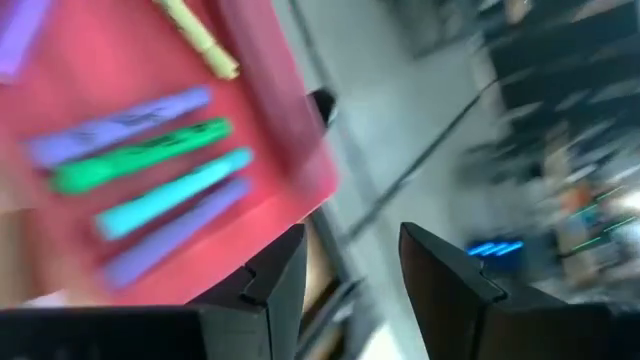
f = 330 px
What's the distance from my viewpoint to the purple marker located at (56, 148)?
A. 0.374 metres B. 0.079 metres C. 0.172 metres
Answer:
C
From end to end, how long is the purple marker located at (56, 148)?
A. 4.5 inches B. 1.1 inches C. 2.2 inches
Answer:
A
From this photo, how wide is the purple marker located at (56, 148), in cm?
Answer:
1.6 centimetres
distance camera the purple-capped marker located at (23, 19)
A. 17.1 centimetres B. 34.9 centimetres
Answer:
A
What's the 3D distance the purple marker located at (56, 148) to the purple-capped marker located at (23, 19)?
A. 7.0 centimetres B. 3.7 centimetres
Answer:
A
